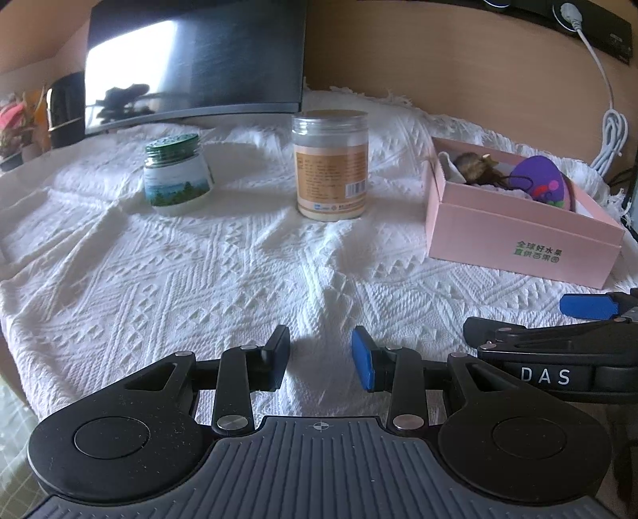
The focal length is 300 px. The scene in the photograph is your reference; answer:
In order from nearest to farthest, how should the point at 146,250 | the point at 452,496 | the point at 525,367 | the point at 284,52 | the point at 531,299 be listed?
the point at 452,496 → the point at 525,367 → the point at 531,299 → the point at 146,250 → the point at 284,52

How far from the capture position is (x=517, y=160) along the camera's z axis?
32.4 centimetres

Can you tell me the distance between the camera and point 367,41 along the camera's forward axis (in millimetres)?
381

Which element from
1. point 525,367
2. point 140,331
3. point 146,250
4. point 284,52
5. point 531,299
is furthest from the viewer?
point 284,52

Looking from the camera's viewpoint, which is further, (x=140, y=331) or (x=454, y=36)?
(x=454, y=36)

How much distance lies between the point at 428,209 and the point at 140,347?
10.48 inches

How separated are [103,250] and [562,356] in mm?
351

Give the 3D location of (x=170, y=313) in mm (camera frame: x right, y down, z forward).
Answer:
(-111, 35, 182)

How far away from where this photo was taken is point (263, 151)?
422 mm

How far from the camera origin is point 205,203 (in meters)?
0.302

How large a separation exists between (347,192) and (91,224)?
0.958ft

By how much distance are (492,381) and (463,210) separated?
0.525ft

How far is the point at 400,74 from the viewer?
39.5 centimetres

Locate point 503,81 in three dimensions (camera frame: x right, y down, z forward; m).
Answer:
(0.266, -0.279, 0.334)

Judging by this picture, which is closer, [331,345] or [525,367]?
[525,367]

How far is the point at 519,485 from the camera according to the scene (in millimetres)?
35

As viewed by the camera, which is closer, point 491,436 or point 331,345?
point 491,436

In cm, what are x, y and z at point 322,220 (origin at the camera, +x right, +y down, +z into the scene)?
(-0.8, -4.1, 28.2)

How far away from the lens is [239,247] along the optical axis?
24.6 centimetres

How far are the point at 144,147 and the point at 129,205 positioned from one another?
16.5cm

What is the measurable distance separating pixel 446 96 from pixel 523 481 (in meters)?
0.487

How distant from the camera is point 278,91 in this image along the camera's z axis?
0.351 m

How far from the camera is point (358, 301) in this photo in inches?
7.68
